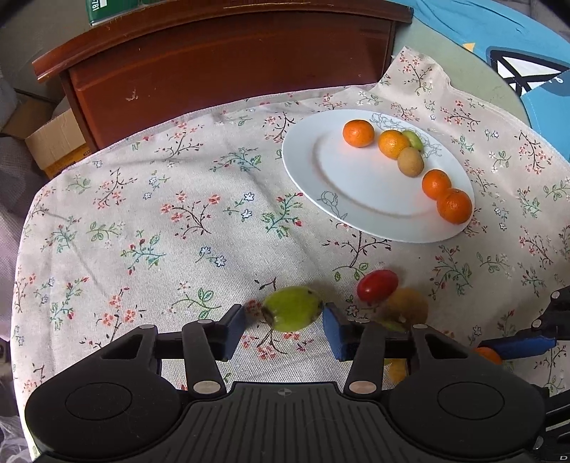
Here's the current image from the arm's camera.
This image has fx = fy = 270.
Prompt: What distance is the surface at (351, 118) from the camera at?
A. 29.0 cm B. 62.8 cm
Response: A

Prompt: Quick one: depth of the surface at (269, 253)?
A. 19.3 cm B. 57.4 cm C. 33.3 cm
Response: A

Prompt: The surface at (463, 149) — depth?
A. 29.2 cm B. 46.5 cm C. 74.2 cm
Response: A

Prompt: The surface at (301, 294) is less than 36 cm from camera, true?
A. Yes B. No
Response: A

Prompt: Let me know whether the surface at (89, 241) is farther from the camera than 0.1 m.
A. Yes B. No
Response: A

